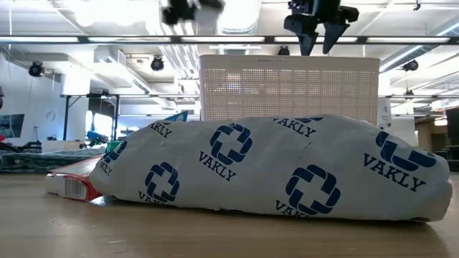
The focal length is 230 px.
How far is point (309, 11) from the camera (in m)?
0.51
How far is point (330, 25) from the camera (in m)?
0.55
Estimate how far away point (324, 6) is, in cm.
47.8
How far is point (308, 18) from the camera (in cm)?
45.7
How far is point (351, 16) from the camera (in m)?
0.52
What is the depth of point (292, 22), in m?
0.47
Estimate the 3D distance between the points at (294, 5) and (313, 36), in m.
0.09
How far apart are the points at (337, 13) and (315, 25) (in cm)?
7.0
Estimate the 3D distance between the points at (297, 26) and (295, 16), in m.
0.02
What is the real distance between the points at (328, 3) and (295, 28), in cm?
8.3
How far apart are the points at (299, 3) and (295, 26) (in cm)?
8.1
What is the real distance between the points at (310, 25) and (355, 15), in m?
0.15
